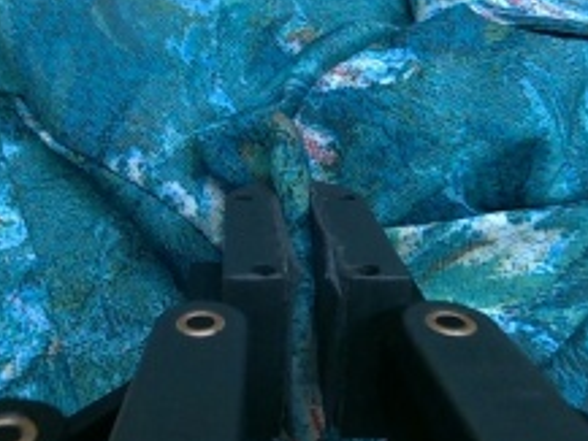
Is point column 527, row 28 or point column 58, row 225 the nearer one? -> point column 58, row 225
Work out how far point column 581, row 179 is from the camera's viewpoint. (Unit: cm) -> 12.3
Please compute the straight-line distance between point column 334, row 388 and point column 58, row 225. (Unit: cm) -> 5.0
At what distance from the camera does point column 367, row 66 appear? (Unit: cm) -> 12.6
What is the distance between the camera and point column 334, row 388? (Unit: cm) -> 8.3
Please report the distance between the lens and point column 144, row 269. (Unit: cm) -> 9.3
Is point column 508, row 285 less than 7cm from the camera? -> No
